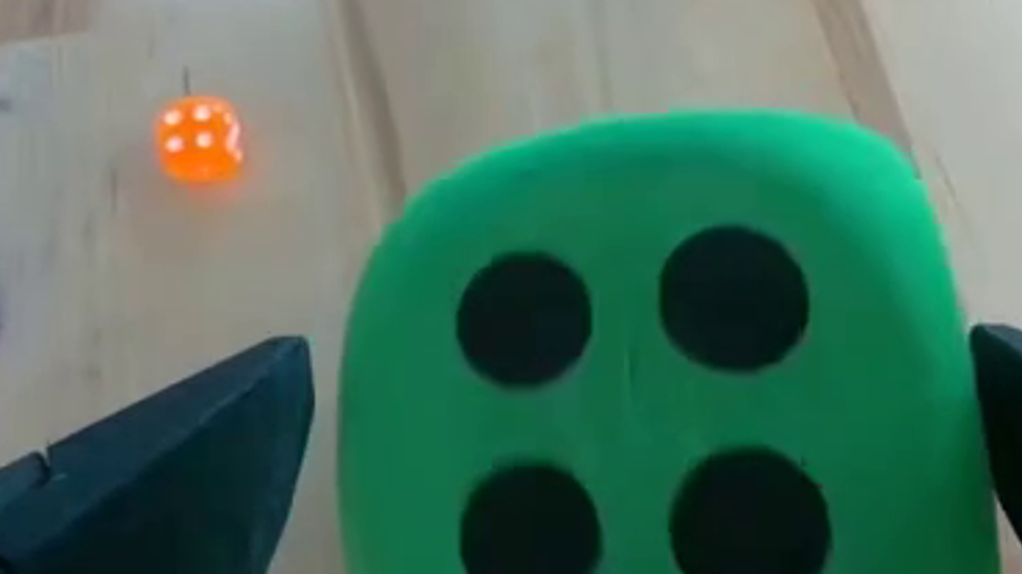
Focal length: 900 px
1. With y measured upward from the image's bottom edge, is the y of the orange die at (197, 122) less than the y of the bright green die at (669, 525)?
No.
2. Is pulling the orange die at (197, 122) to the right in the photo a way to move it away from the bright green die at (669, 525)?
No.
3. Which way should the wrist shift in the image, right or left, to go from hovering above the bright green die at (669, 525) to hovering above the orange die at (197, 122)?
Left.
